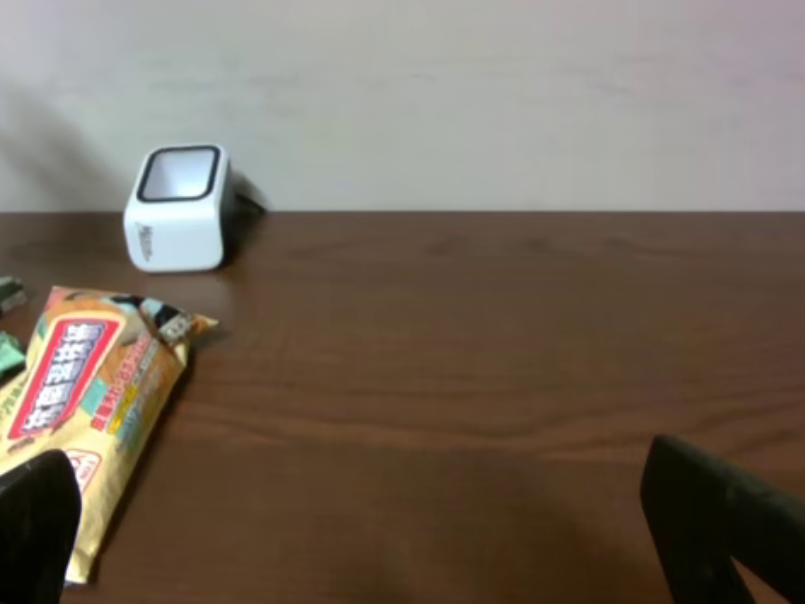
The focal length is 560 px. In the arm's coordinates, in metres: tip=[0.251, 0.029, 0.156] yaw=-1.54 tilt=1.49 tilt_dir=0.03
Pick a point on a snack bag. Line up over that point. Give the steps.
Snack bag: at (79, 405)
Spot straight below the gripper: below the picture
Offset right in the picture ≈ -0.156 m
Offset up in the picture ≈ 0.168 m
Picture right, in the arm's axes = (cos(yaw), sin(yaw)) = (cos(-1.54), sin(-1.54)) = (0.031, -1.000)
Picture up, in the arm's axes = (-sin(yaw), cos(yaw)) = (1.000, 0.031)
Move = offset right · picture right + offset up · picture up = -0.156 · (0.031, -1.000) + 0.168 · (1.000, 0.031) = (0.163, 0.161) m
Goal = tip + move = (0.251, 0.029) + (0.163, 0.161) = (0.414, 0.190) m
Length of the move = √(0.163² + 0.161²) = 0.229 m
Lined up before moving (within 0.02 m)? 0.229 ≥ 0.02, so no
